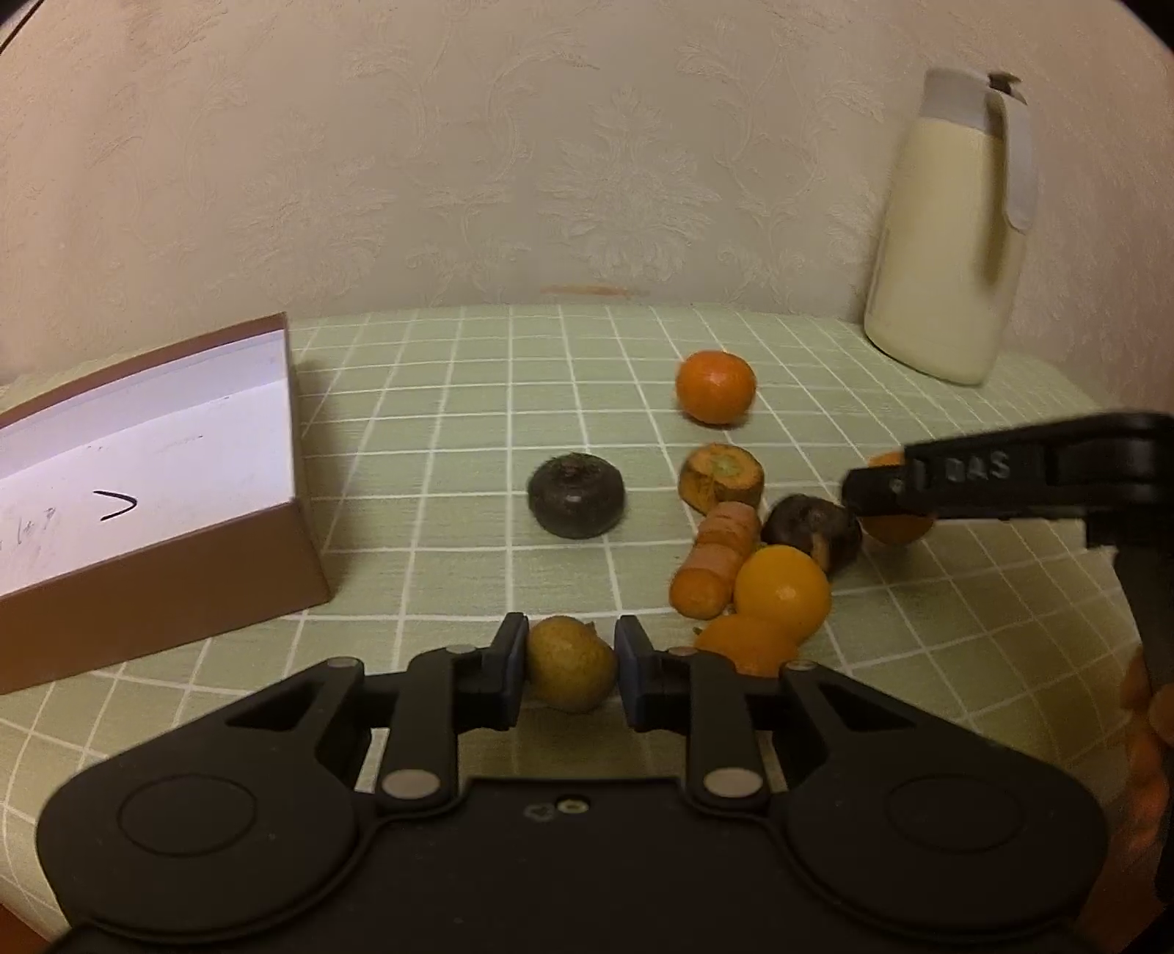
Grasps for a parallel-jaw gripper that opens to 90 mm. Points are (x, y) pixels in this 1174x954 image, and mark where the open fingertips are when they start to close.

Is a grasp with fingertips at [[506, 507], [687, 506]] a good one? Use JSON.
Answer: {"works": false, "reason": "blocked"}

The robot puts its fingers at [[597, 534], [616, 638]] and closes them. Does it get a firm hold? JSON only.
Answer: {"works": false, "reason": "misses"}

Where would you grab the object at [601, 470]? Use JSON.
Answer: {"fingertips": [[475, 529], [658, 479]]}

